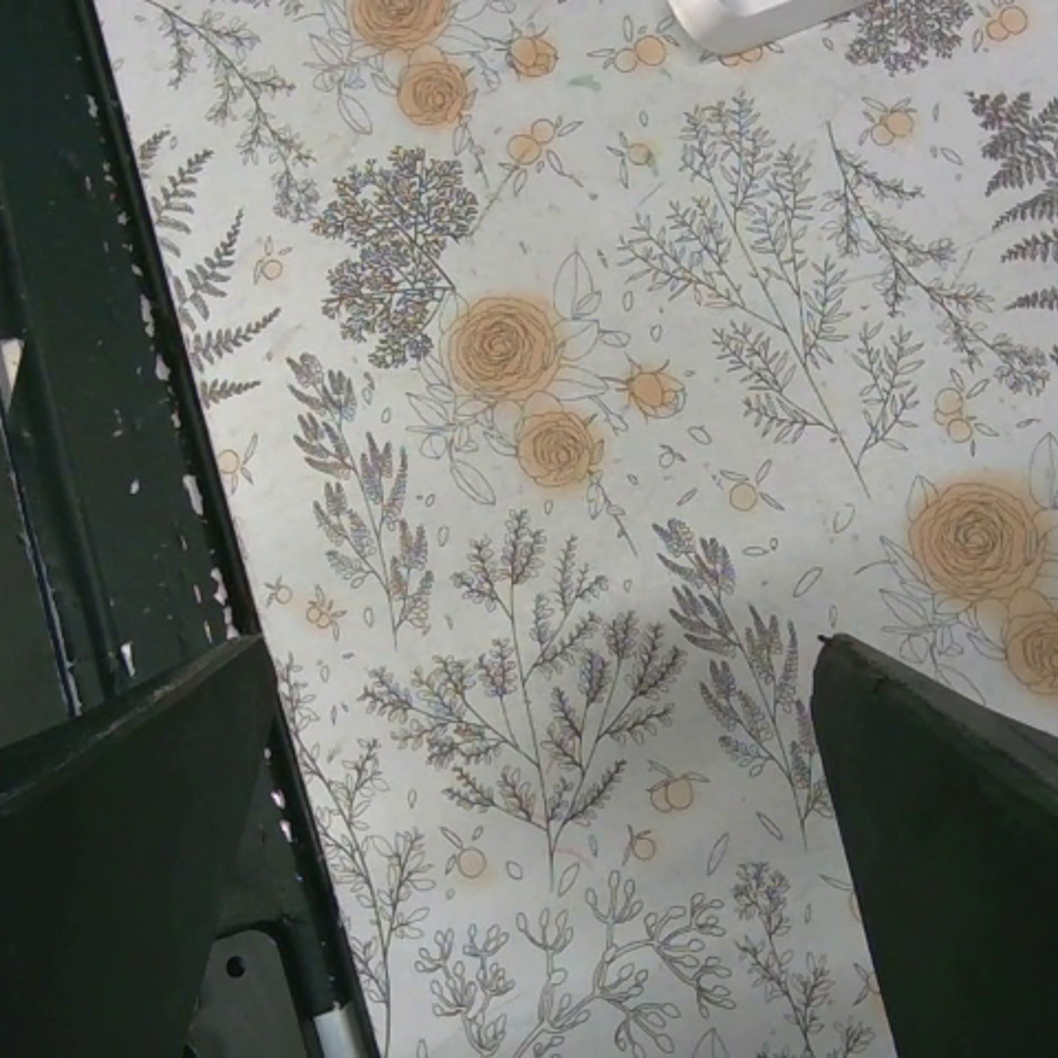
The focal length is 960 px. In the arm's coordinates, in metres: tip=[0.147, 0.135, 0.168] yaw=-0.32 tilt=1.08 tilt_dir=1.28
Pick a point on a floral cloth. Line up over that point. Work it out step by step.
Floral cloth: at (873, 331)
Going straight down, the gripper lands at: (578, 701)
Error right in the image ≈ 0.103 m
Error up in the image ≈ 0.124 m
Image right, in the arm's axes = (cos(yaw), sin(yaw)) = (cos(-0.32), sin(-0.32)) = (0.949, -0.315)
Image up, in the arm's axes = (-sin(yaw), cos(yaw)) = (0.315, 0.949)
Move = error right × image right + error up × image up = 0.103 × (0.949, -0.315) + 0.124 × (0.315, 0.949) = (0.137, 0.085) m
Goal = tip + move = (0.147, 0.135) + (0.137, 0.085) = (0.284, 0.220) m
Distance to move = √(0.137² + 0.085²) = 0.161 m
Lined up already (within 0.02 m)? 0.161 ≥ 0.02, so no
